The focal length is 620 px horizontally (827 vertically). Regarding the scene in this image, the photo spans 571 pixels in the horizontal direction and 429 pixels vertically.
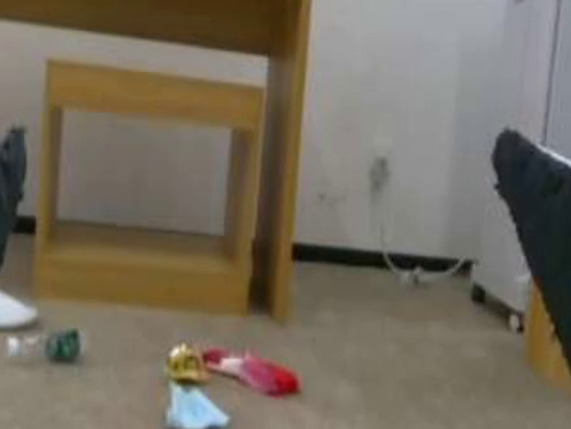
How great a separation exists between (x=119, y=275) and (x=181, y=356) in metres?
0.407

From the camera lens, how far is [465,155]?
8.106 feet

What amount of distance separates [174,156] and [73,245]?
593mm

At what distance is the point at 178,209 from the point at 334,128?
0.621 meters

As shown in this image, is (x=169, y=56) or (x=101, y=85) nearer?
(x=101, y=85)

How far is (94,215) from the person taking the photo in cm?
212.8

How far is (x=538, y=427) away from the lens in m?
1.398

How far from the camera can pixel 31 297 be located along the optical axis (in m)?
1.541

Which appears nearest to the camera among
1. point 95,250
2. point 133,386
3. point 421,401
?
point 133,386

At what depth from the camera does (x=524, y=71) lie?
1.981 m

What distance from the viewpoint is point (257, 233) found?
6.116ft

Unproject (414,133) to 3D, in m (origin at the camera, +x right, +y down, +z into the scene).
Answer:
(0.473, -0.234, 2.410)

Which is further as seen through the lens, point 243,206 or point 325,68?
point 325,68

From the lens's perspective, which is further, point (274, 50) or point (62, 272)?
point (274, 50)

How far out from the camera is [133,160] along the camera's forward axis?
2147 millimetres

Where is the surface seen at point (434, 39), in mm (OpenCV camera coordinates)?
(549, -501, 2390)

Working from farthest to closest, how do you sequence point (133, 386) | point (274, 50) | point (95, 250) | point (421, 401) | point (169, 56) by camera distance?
point (169, 56) > point (274, 50) > point (95, 250) > point (421, 401) > point (133, 386)

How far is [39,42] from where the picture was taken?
2046 mm

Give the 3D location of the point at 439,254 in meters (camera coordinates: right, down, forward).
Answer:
(0.579, 0.109, 2.486)

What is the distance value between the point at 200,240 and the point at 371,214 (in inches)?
29.05

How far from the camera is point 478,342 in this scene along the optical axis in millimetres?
1823

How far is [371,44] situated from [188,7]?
0.789 meters

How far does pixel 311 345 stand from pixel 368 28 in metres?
1.079
